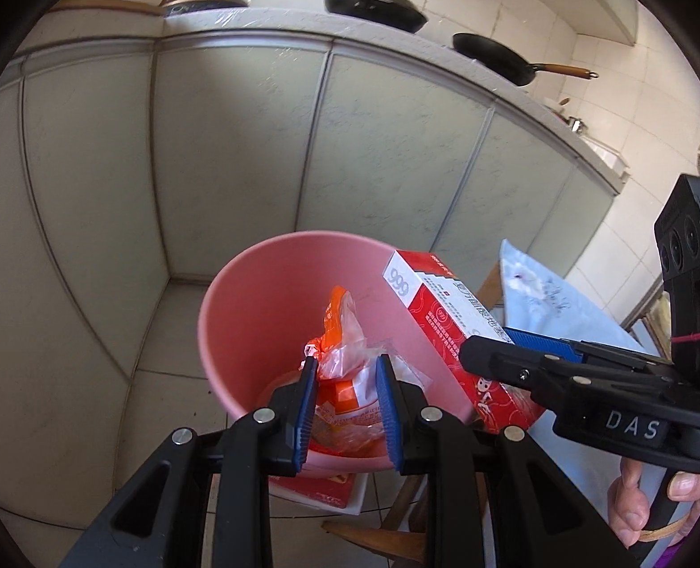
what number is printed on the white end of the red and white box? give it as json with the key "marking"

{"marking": "666"}

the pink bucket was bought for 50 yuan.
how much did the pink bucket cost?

50 yuan

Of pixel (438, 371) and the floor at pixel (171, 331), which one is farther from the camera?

the floor at pixel (171, 331)

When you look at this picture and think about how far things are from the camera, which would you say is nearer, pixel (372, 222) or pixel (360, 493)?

pixel (360, 493)

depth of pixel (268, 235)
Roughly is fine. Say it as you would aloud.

sixty-nine centimetres

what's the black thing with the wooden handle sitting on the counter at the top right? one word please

pan

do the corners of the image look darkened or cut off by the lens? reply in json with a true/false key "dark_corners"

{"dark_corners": true}

